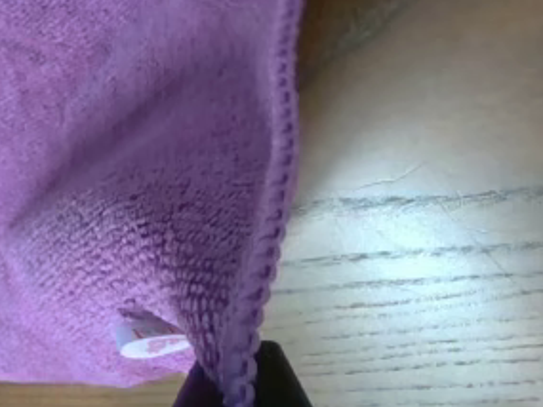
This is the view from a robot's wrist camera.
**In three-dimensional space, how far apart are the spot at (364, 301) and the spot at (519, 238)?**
Best guess: 5.6 centimeters.

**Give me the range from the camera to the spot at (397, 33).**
It's roughly 17.5 centimeters from the lens.

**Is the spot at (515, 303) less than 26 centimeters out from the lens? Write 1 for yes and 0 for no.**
1

